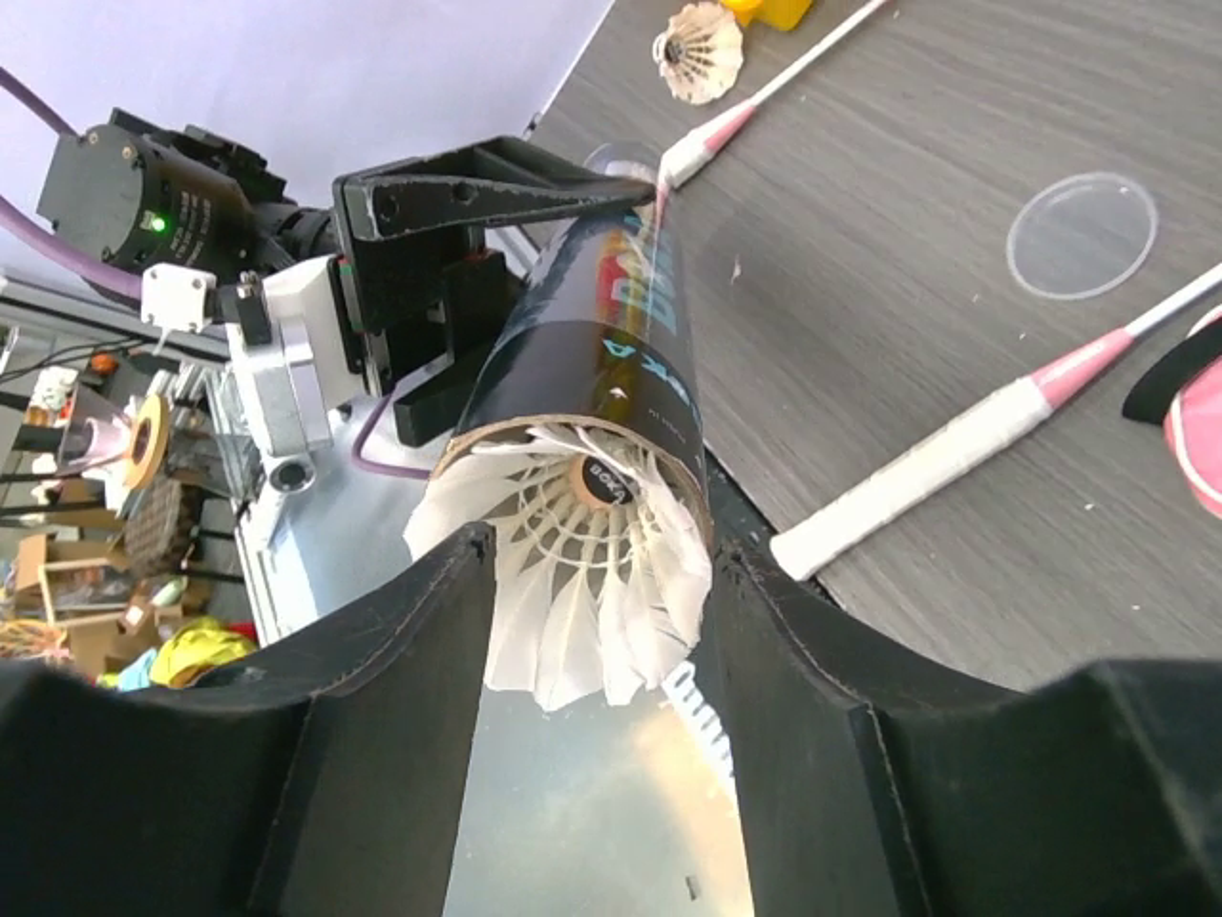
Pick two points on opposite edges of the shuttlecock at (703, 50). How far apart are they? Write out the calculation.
Actual span ≈ 6.4 cm
Endpoints: (661, 71), (740, 32)
Span in pixels = √((740 - 661)² + (71 - 32)²) = 88 px
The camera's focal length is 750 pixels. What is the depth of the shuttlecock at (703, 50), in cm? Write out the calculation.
Depth = focal length × actual span / span in pixels = 750 × 6.4 / 88 = 54.5 cm
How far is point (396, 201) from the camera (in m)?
0.275
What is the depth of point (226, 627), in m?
2.683
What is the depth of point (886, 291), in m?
0.446
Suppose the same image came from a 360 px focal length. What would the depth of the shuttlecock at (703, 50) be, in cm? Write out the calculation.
Depth = focal length × actual span / span in pixels = 360 × 6.4 / 88 = 26.2 cm
